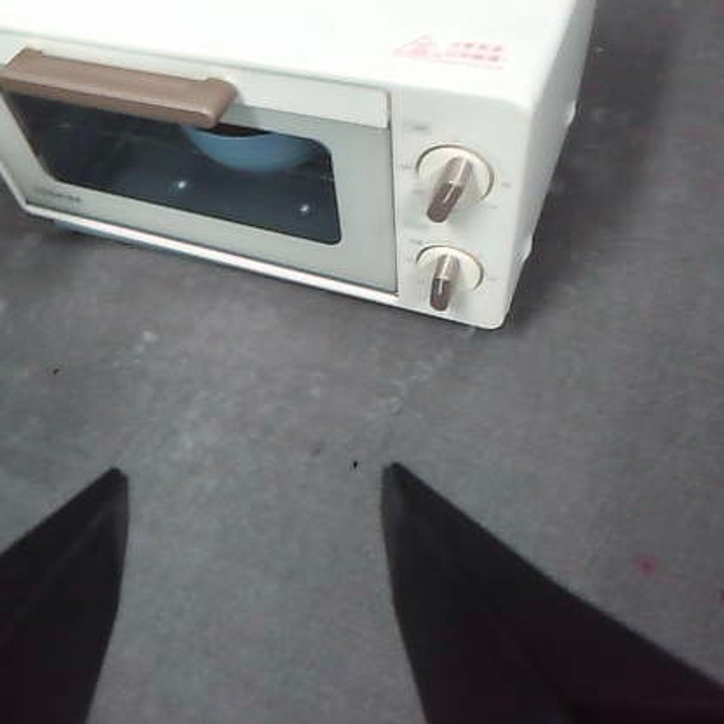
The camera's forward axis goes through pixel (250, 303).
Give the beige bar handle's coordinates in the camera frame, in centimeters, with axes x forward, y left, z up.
(41.9, 11.3, 12.2)

